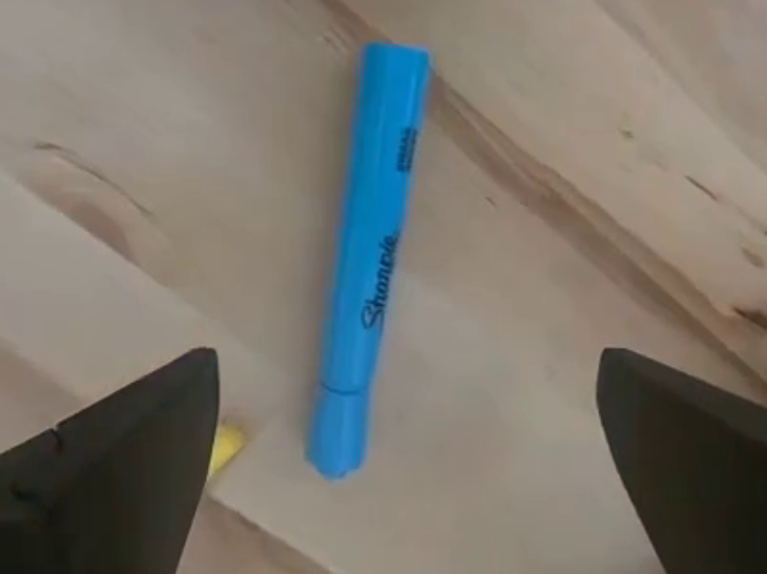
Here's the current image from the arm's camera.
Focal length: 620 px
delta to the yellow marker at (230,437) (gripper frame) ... left: 48 mm, down: 56 mm, forward: 61 mm
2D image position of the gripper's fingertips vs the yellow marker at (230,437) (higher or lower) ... higher
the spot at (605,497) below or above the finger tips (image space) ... below
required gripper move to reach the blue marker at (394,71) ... left: 0 mm, up: 48 mm, forward: 66 mm
